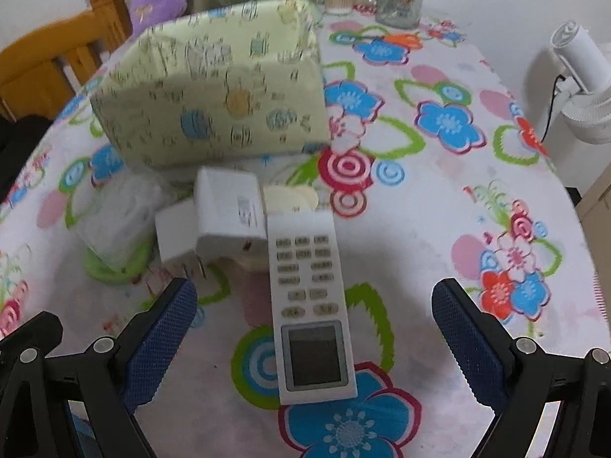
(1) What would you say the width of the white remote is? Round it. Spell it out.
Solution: four centimetres
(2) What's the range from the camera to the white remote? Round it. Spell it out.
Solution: fifteen centimetres
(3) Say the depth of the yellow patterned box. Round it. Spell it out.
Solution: twenty centimetres
